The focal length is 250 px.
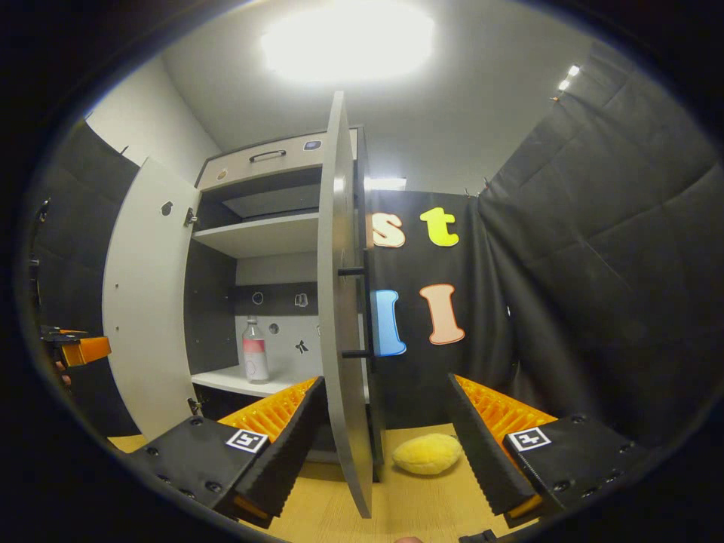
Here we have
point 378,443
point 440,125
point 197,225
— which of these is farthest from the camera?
point 440,125

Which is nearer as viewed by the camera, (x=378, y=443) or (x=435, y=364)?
(x=378, y=443)

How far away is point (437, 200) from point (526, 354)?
100.7 centimetres

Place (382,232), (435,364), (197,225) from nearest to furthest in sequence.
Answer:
1. (197,225)
2. (435,364)
3. (382,232)

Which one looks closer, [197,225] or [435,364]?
[197,225]

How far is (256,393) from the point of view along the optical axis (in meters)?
0.482

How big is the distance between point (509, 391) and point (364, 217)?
1035mm

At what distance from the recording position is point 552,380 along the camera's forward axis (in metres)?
0.615

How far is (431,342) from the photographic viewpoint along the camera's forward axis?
947 millimetres

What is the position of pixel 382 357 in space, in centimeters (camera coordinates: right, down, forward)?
(8.0, 40.2, 93.2)

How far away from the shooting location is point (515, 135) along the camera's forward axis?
1431 mm

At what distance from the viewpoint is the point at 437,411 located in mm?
846

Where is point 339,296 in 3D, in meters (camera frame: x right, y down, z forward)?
(-0.026, 0.033, 0.279)

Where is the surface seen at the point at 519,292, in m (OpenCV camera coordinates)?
(0.670, 0.098, 0.869)

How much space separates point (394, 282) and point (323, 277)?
81.7 cm

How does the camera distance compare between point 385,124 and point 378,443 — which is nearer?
point 378,443

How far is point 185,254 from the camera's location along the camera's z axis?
0.576 m

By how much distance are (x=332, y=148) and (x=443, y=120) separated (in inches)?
71.15

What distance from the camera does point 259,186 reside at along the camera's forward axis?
26.38 inches

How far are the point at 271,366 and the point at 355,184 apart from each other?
735mm

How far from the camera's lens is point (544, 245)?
0.714m

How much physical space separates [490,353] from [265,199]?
1.138 m

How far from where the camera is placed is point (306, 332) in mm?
793
